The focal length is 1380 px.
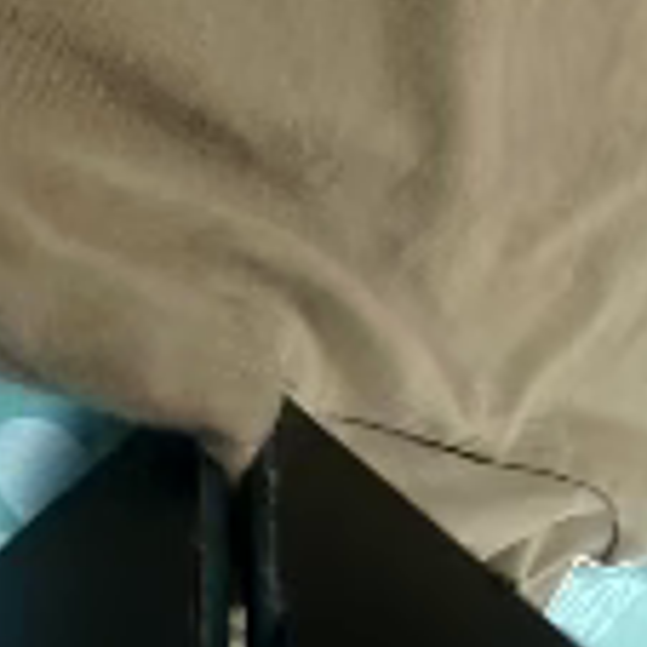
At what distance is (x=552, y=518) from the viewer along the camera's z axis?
31.4 cm

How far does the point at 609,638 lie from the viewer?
392 millimetres

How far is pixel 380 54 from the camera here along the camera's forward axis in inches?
7.92

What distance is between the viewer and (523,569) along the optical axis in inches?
12.53

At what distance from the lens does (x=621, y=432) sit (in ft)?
1.060

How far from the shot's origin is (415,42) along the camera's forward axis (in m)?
0.204
